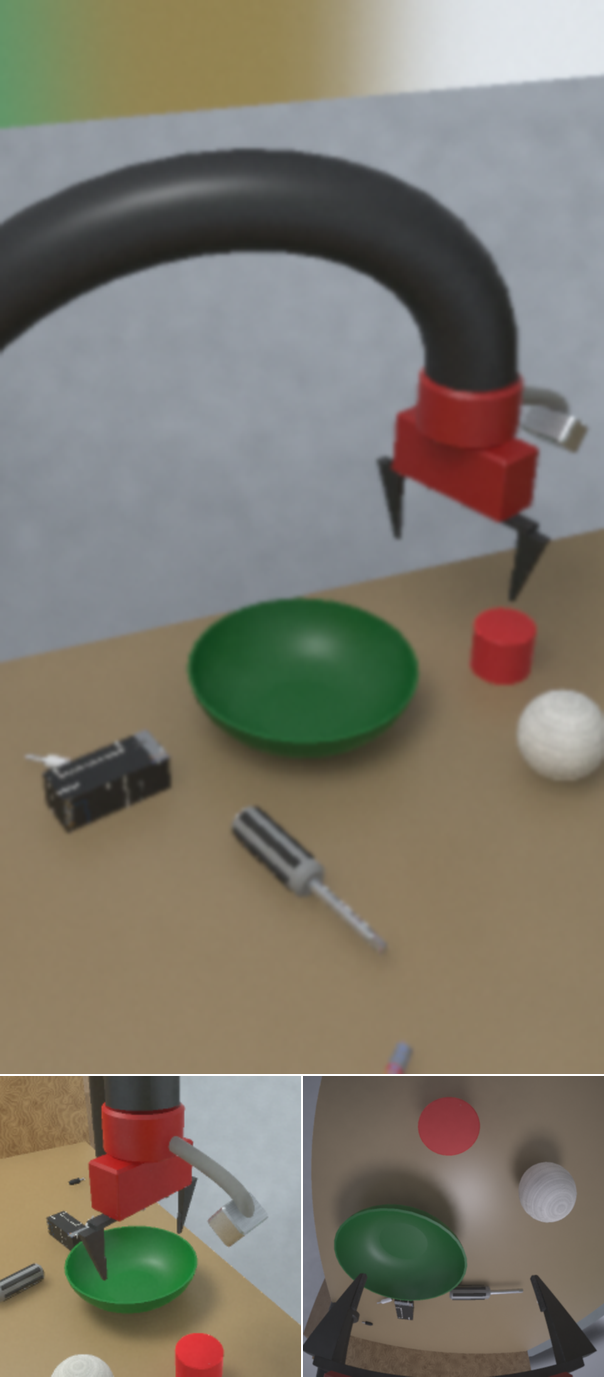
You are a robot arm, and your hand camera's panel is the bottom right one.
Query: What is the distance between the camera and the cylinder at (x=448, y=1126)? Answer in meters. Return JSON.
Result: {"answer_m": 0.139}
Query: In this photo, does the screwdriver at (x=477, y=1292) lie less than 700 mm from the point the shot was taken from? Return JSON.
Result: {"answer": true}
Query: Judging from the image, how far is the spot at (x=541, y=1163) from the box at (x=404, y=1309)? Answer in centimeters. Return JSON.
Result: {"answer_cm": 34.1}
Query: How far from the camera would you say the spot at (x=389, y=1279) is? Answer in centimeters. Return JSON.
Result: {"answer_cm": 29.5}
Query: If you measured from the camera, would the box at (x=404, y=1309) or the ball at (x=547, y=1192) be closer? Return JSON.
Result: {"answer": "ball"}
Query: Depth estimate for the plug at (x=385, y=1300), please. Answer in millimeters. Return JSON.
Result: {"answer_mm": 372}
